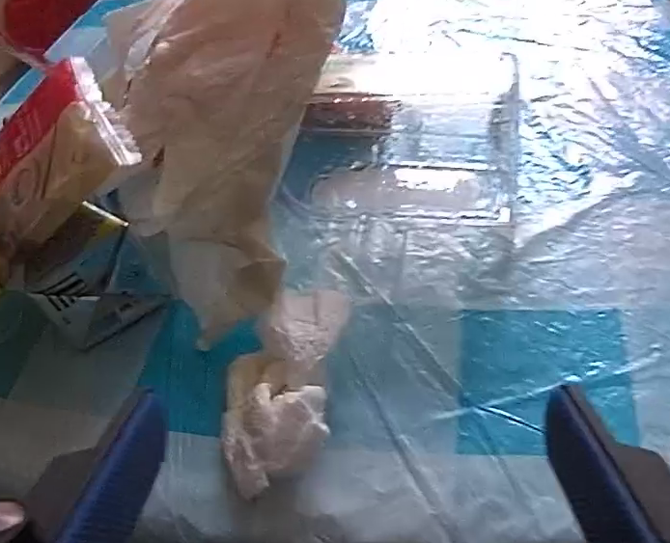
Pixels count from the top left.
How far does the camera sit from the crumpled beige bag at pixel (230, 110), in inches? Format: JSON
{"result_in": 8.1}
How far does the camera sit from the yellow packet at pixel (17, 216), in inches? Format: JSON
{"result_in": 7.2}
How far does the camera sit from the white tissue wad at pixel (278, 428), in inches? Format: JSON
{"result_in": 6.4}
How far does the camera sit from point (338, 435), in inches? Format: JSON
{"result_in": 7.0}
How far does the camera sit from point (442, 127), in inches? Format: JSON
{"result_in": 11.2}
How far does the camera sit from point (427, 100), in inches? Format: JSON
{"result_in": 12.0}
